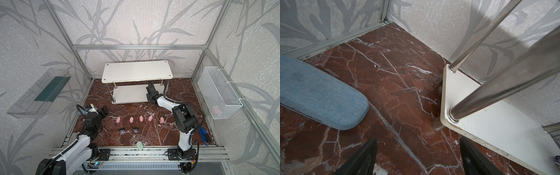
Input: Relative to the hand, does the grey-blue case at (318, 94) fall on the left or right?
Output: Left.
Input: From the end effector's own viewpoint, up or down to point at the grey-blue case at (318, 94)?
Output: Up.
